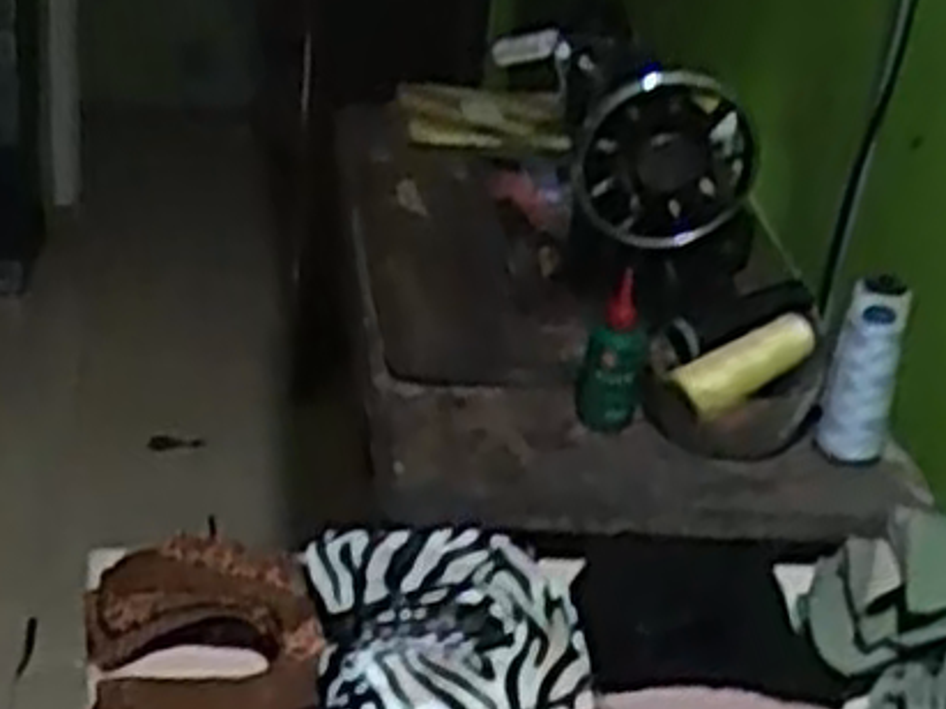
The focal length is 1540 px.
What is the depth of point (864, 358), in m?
1.084
